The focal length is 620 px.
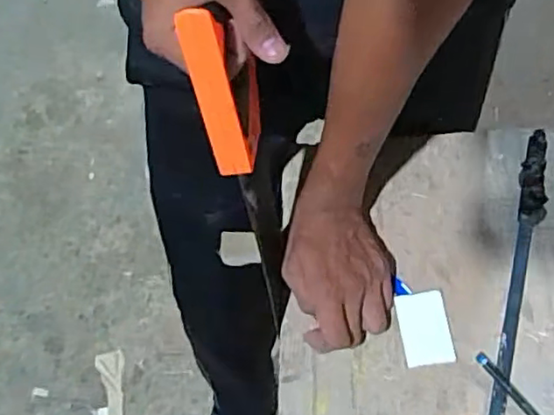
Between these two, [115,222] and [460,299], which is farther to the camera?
[115,222]

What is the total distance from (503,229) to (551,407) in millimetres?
162

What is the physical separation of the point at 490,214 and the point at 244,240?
23.8 centimetres

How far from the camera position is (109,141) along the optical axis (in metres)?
1.529

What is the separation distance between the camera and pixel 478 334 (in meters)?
0.533

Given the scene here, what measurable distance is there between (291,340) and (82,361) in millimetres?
862

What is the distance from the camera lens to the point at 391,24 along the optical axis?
0.376m

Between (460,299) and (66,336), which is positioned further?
(66,336)

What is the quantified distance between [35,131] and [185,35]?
132.1 cm

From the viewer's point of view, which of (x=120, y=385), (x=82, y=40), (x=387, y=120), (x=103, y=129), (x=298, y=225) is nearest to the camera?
(x=387, y=120)

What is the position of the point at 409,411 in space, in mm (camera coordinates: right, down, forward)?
(111, 170, 515)

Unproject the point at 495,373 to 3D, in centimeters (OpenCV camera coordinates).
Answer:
(18.5, 14.0, 51.7)

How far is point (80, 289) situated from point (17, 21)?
0.854 meters

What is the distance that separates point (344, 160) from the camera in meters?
0.493

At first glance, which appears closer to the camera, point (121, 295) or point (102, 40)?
point (121, 295)

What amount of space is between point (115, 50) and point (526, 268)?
1.388 metres

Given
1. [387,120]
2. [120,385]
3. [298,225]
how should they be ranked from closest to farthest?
1. [387,120]
2. [298,225]
3. [120,385]

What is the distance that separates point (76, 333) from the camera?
1319 millimetres

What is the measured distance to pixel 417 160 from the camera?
62.5cm

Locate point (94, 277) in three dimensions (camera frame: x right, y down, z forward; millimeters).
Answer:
(-396, 153, 1374)

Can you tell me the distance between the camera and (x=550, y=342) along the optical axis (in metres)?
0.524

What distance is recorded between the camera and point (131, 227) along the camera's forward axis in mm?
1414

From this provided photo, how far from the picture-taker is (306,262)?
1.731ft
